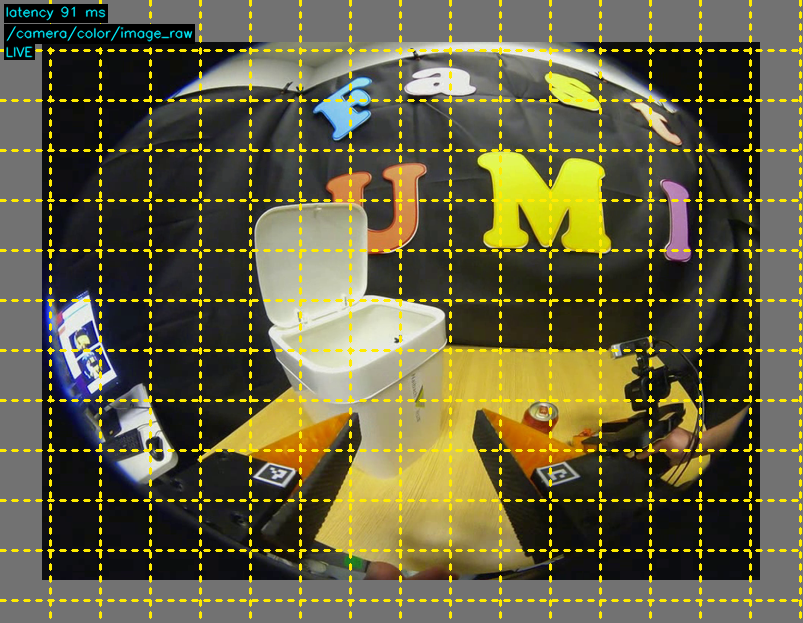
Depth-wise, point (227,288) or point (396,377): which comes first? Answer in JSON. {"estimate": "point (396,377)"}
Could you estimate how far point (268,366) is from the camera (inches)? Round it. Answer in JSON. {"estimate_in": 32}
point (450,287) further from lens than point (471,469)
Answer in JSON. {"estimate": true}
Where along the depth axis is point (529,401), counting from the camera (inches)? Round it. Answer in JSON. {"estimate_in": 18}
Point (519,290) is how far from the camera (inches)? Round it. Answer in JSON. {"estimate_in": 22}
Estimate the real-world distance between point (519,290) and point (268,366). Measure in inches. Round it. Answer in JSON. {"estimate_in": 35}
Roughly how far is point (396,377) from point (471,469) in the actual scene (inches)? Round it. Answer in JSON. {"estimate_in": 10}
